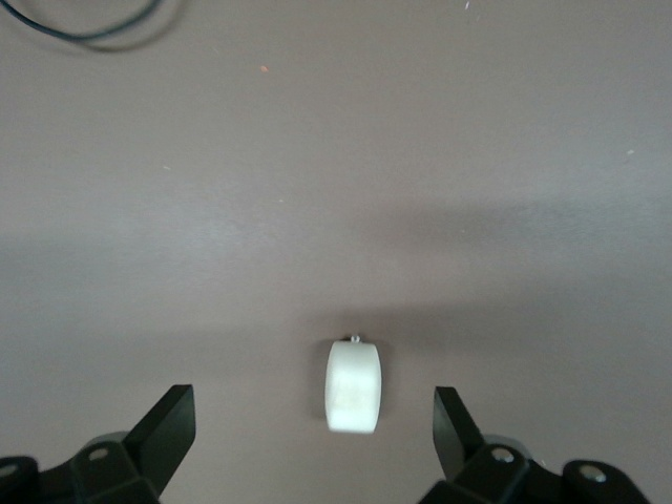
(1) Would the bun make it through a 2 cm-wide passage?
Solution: No.
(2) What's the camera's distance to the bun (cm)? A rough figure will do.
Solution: Around 27 cm.
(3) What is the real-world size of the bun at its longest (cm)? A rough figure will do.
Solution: I'd guess 7 cm.
